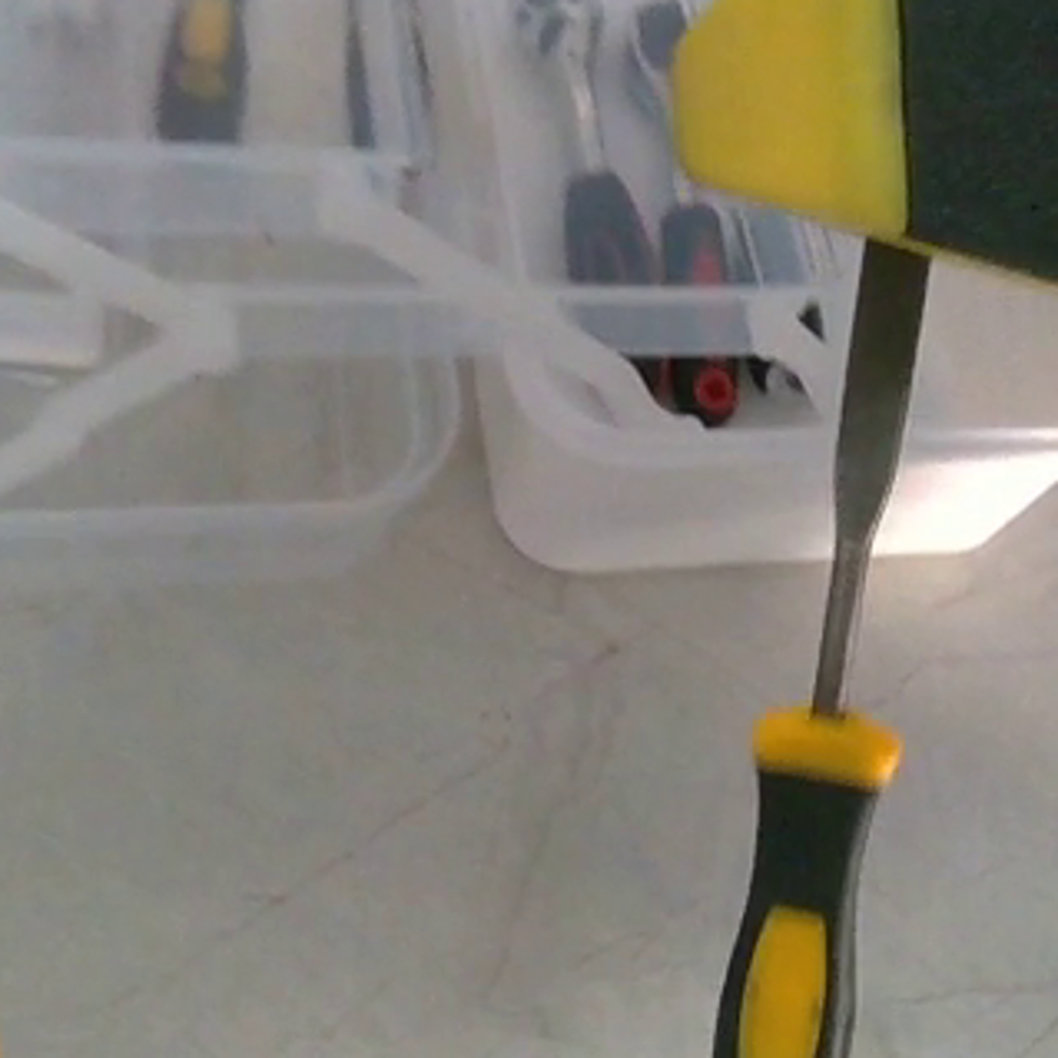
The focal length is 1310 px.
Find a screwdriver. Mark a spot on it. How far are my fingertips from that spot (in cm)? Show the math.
Where the fingertips would meet: at (652, 1057), depth ≈ 9.3 cm
Screwdriver: at (827, 761), depth ≈ 14.4 cm
Ahead = object depth - fingertip depth = 14.4 - 9.3 = 5.1 cm
Right of the fingertips ≈ 2.0 cm
Down from the fingertips ≈ -1.3 cm
Total distance = sqrt(ahead^2 + right^2 + down^2) = sqrt(5.1^2 + 2.0^2 + (-1.3)^2) = 5.6 cm
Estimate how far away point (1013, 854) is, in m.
0.318
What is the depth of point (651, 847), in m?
0.296
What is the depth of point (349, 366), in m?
0.329
